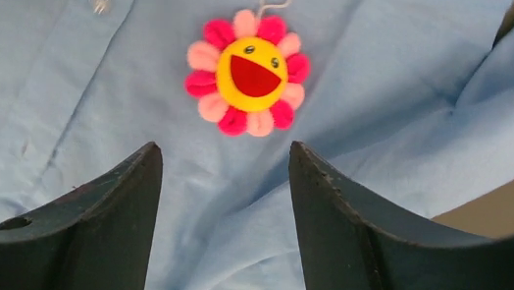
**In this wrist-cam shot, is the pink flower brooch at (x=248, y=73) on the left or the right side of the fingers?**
For the pink flower brooch at (x=248, y=73), it's right.

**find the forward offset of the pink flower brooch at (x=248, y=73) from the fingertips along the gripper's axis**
2.4 in forward.

